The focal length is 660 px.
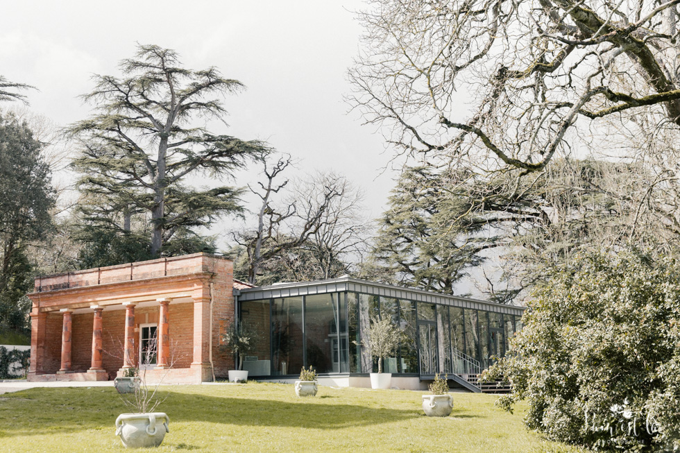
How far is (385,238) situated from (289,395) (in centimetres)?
2000

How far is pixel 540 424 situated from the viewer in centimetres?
1109

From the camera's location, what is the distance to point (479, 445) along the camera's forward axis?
439 inches

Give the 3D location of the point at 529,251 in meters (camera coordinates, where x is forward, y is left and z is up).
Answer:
(26.31, -7.57, -1.00)

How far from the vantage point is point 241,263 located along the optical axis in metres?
39.6

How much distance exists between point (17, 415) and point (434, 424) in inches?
339

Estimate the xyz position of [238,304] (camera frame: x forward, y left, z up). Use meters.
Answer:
(26.00, 4.02, -3.07)

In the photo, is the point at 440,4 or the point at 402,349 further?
the point at 402,349

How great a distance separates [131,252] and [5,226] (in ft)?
21.2

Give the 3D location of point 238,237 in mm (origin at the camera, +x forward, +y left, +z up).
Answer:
(42656, 6594, -720)

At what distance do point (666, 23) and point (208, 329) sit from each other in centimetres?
1892

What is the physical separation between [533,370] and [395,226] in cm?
2666

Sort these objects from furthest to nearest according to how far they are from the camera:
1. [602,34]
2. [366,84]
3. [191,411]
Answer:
[191,411], [366,84], [602,34]

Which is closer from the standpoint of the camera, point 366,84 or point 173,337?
point 366,84

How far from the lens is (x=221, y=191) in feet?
112

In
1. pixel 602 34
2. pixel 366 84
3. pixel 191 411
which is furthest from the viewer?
pixel 191 411

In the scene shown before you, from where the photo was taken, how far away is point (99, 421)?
13.1 meters

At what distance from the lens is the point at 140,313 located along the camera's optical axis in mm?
28328

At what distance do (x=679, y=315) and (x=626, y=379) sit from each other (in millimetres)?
1157

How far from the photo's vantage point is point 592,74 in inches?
343

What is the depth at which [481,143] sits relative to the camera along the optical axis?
30.9 ft

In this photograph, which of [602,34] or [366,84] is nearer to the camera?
[602,34]

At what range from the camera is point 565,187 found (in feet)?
47.0
